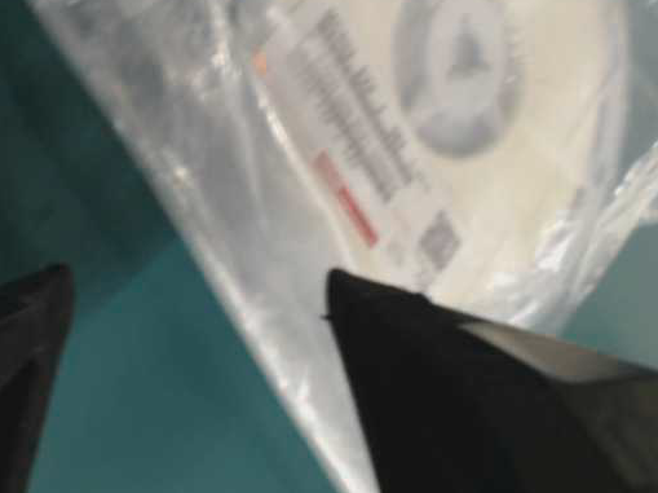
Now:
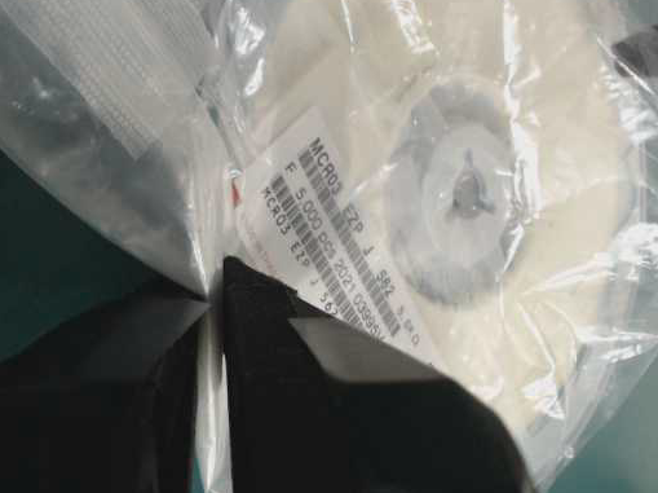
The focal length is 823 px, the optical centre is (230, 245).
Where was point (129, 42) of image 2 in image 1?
out of view
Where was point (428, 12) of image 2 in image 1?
out of view
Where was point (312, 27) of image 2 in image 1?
out of view
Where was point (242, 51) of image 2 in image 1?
out of view
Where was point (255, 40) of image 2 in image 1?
out of view
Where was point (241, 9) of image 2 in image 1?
out of view
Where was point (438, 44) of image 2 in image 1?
out of view
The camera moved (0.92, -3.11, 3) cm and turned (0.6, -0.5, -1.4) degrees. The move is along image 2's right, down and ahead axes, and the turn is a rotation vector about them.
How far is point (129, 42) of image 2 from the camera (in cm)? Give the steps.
Same point in image 1: out of view, so can't triangulate
Estimated depth ~ 14.3 cm
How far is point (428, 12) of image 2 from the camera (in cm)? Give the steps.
Same point in image 1: out of view, so can't triangulate
Estimated depth ~ 17.8 cm
